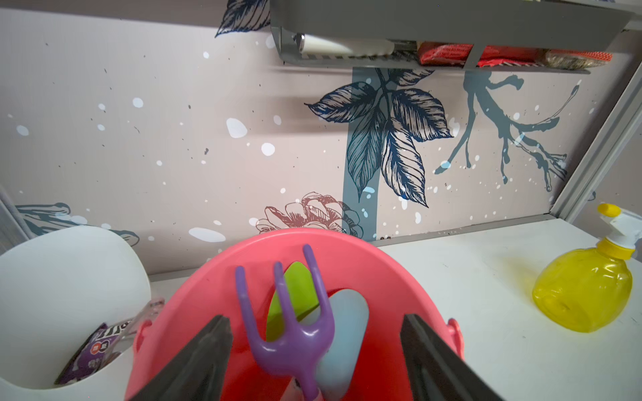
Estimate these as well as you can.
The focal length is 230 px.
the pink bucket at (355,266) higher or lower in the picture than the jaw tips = Higher.
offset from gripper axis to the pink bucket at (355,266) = 4.0 centimetres right; 8.0 centimetres down.
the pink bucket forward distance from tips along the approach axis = 11.6 centimetres.
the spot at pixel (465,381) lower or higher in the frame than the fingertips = Lower.
